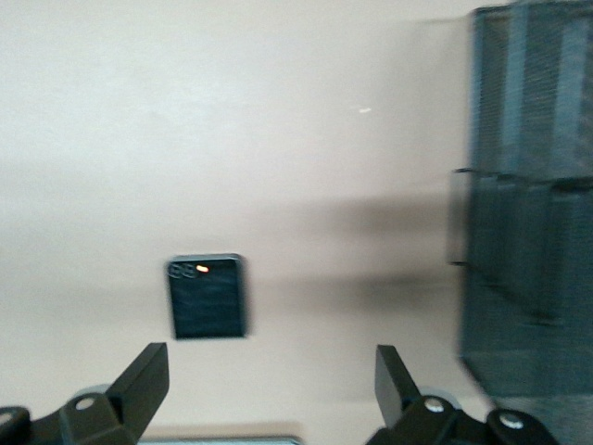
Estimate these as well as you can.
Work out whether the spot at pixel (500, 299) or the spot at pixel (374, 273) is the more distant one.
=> That would be the spot at pixel (374, 273).
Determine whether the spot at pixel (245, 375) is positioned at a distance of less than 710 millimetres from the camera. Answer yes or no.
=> yes
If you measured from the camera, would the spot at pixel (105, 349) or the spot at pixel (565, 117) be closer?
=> The spot at pixel (565, 117) is closer.
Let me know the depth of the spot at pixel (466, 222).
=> Approximately 336 millimetres.
